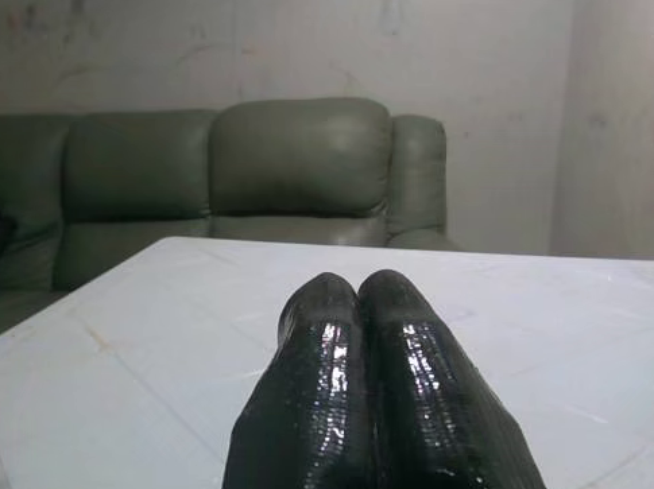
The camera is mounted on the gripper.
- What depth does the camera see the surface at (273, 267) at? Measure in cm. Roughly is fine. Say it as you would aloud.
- Seventy-three centimetres.
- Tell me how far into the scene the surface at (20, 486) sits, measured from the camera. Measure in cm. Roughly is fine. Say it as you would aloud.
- Thirty centimetres.
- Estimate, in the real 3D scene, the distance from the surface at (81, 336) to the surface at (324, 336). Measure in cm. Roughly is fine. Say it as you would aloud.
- Forty-nine centimetres.
